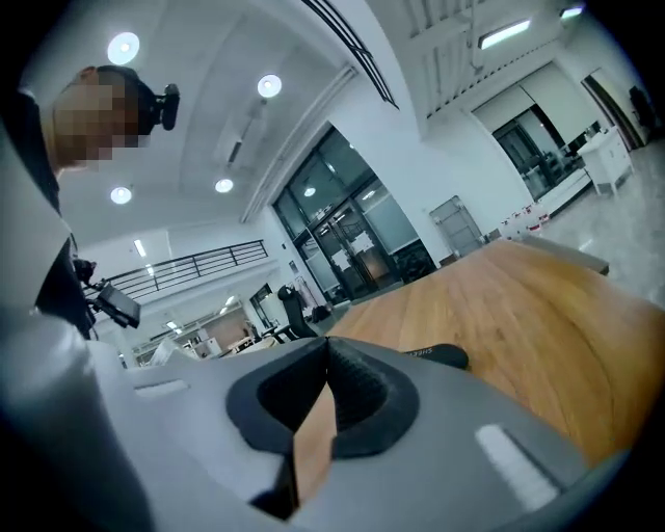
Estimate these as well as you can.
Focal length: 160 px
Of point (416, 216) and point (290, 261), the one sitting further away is point (290, 261).
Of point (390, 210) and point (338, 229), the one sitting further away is point (338, 229).
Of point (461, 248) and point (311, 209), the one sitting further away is point (311, 209).
